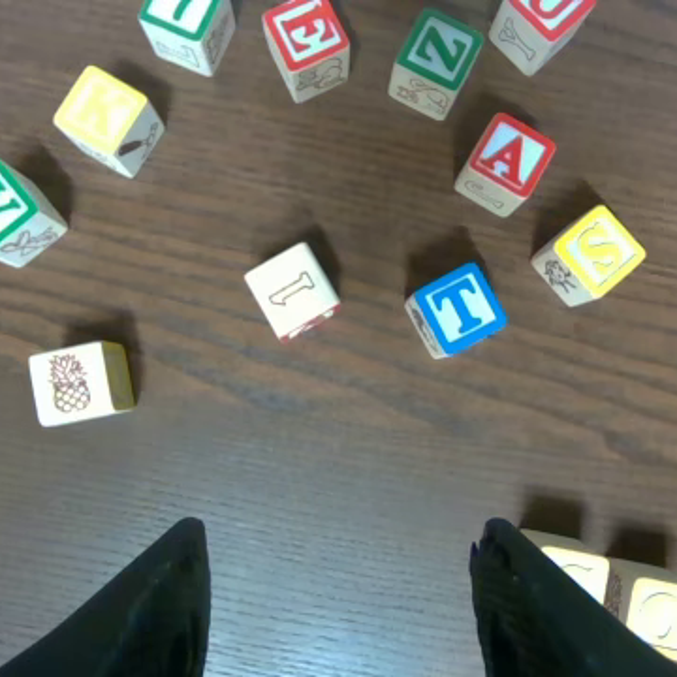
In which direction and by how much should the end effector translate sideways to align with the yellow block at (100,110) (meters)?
My estimate is 0.099 meters left.
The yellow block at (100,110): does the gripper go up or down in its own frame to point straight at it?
The gripper should go up.
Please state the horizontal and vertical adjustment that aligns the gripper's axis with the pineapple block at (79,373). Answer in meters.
Shift 0.104 meters left and 0.049 meters down.
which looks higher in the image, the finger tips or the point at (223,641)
The finger tips are higher in the image.
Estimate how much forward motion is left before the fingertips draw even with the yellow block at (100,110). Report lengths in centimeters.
20.2 centimeters along the approach axis.
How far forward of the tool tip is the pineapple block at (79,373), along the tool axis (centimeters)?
14.5 centimeters.
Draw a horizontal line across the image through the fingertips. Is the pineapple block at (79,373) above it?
Yes.
